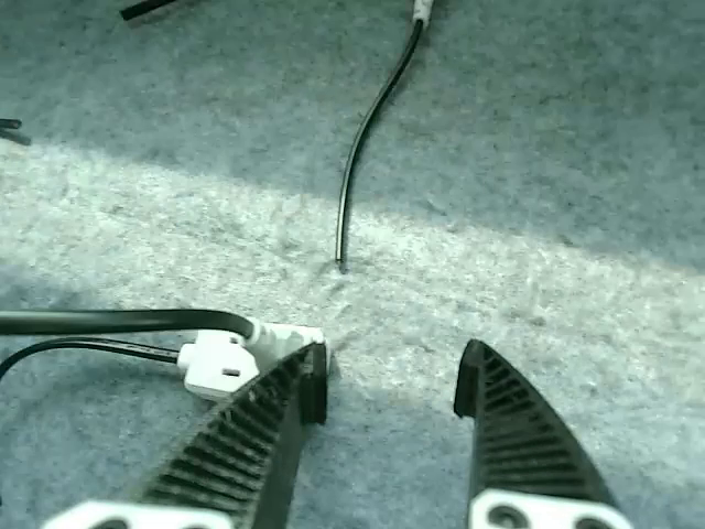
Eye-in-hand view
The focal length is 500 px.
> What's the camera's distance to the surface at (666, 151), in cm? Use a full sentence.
From where the picture was taken, the surface at (666, 151) is about 21.2 cm away.
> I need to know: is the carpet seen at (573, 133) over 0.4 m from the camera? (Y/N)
N
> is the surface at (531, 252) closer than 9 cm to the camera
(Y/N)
N
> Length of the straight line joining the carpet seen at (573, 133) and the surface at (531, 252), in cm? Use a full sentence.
The Euclidean distance from the carpet seen at (573, 133) to the surface at (531, 252) measures 6.1 cm.
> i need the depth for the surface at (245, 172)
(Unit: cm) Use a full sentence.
From where the picture was taken, the surface at (245, 172) is about 23.0 cm away.
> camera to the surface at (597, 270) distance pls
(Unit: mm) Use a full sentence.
The estimated depth of the surface at (597, 270) from the camera is 196 mm.
